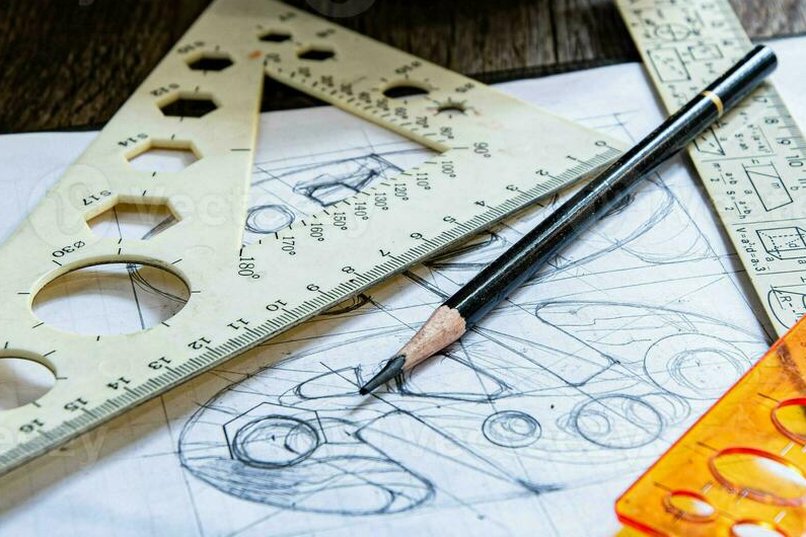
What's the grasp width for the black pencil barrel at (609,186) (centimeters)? 0.6 centimeters
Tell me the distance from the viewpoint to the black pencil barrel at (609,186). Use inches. 15.5 inches
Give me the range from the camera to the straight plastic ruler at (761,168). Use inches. 16.0 inches
